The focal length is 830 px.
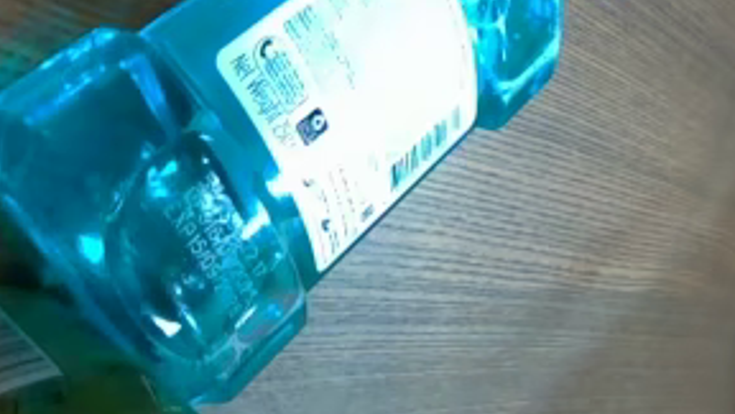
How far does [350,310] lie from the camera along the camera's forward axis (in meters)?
0.241

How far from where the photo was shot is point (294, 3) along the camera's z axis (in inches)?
6.07

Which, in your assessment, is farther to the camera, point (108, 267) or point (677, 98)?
point (677, 98)

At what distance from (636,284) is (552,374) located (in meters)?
0.065

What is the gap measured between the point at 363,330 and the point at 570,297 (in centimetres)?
11.8

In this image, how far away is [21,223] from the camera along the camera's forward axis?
0.141m

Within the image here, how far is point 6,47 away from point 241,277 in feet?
0.197

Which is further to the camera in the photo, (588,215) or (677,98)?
(677,98)

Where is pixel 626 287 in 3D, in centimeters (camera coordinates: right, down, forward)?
(11.5, 3.5, 36.6)

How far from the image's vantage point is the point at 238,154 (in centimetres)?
15.1

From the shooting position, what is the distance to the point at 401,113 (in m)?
0.176

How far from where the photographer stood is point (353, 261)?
9.25 inches

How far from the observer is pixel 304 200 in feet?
0.541

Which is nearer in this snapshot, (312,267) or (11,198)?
(11,198)

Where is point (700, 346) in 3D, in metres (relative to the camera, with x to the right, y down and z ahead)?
(0.184, 0.076, 0.458)

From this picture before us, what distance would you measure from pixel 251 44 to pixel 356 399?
139mm

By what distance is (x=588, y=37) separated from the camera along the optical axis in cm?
28.3
